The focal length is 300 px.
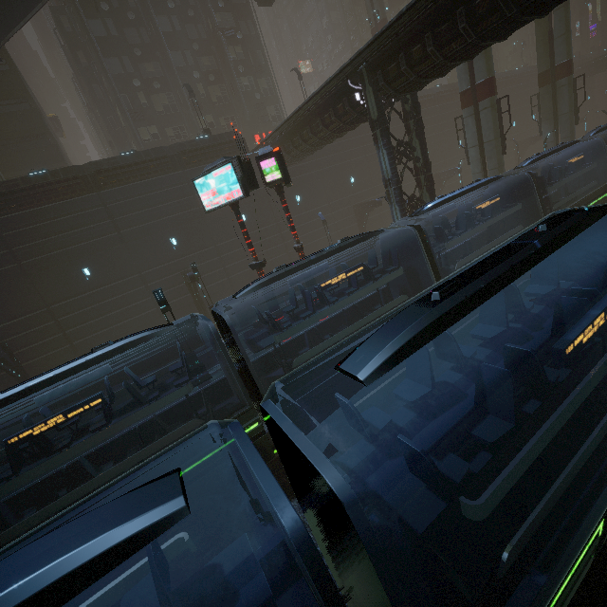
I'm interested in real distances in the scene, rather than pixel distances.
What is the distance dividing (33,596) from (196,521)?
917 cm

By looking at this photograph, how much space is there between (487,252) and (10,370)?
93.1ft

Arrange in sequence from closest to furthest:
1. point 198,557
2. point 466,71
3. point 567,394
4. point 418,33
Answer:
point 567,394 < point 198,557 < point 418,33 < point 466,71

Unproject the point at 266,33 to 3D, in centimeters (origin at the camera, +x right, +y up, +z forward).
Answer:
(-981, 7068, 7950)

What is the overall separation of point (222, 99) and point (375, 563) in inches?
1653

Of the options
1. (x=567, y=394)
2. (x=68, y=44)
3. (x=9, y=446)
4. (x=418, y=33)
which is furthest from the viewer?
(x=68, y=44)

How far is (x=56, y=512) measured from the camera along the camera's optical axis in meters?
7.27

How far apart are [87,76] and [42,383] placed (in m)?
37.7

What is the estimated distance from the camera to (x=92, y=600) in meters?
3.45

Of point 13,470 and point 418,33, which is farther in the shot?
point 418,33

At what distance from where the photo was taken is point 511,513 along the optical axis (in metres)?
4.47

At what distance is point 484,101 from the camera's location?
19.8 metres

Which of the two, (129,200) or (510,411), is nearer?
(510,411)

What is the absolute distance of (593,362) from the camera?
702 centimetres

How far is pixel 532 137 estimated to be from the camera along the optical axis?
133 feet

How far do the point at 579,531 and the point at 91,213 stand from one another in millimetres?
26236

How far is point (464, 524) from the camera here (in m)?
4.89

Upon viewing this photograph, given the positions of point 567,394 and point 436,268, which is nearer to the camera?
point 567,394

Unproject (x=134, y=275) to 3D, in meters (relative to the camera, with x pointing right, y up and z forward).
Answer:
(-12.54, 2.07, 22.48)

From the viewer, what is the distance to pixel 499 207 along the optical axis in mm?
14320

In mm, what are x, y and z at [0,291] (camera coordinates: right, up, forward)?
(-19142, 749, 19172)

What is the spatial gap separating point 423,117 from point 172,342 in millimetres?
35460

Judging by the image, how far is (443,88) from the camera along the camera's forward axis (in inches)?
1416
